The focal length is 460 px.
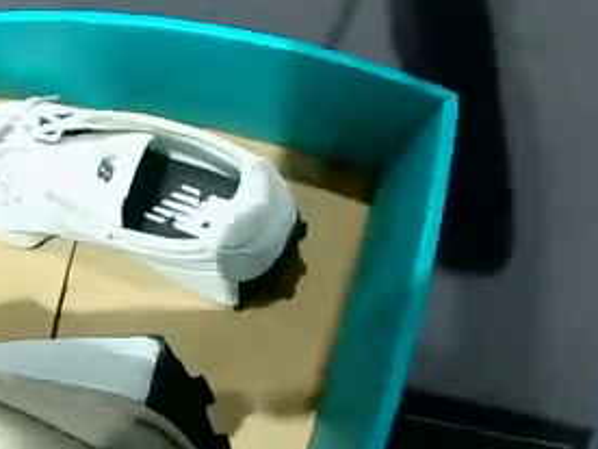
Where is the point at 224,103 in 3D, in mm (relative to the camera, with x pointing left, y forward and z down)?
(47, 295, -82)

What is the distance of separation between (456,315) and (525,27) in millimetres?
311

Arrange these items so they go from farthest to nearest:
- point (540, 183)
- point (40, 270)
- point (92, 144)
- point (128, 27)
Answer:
point (540, 183), point (40, 270), point (92, 144), point (128, 27)

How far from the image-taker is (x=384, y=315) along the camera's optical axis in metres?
0.230

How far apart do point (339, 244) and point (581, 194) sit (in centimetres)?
25.0

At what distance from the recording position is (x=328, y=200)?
1.131ft

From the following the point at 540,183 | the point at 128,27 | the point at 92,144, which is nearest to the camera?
the point at 128,27

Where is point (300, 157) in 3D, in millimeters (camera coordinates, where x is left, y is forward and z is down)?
(-1, 349, -52)

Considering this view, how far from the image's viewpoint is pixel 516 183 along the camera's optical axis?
373 mm

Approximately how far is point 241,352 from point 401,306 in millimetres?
153

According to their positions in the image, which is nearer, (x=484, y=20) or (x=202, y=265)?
(x=202, y=265)

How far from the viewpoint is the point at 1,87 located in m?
0.315

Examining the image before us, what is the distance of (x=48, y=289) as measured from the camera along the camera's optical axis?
31.3 centimetres

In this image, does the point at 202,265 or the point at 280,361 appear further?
the point at 280,361

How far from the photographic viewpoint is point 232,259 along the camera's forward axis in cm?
23.5

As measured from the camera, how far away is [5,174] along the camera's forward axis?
24.2 cm

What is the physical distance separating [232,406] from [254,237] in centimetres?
15.3

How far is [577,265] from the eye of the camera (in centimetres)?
36.7

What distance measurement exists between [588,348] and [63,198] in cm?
43.6

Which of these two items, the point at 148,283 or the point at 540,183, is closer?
the point at 148,283

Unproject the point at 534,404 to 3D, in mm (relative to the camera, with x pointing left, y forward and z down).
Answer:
(-210, 341, 144)

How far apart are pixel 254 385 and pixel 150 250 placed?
0.451 feet

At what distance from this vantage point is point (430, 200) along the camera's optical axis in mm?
212
